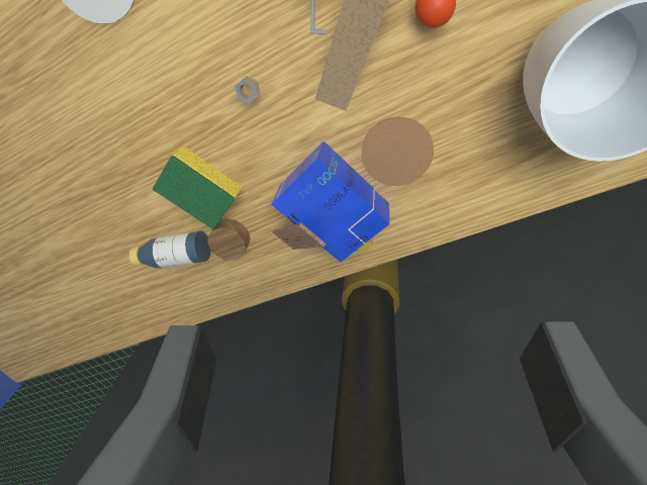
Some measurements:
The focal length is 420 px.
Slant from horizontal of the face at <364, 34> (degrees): 26
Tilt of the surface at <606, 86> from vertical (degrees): 90
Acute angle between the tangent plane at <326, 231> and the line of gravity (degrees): 90
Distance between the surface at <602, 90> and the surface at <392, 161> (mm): 237
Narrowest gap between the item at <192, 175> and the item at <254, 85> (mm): 106
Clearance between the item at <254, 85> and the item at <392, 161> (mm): 139
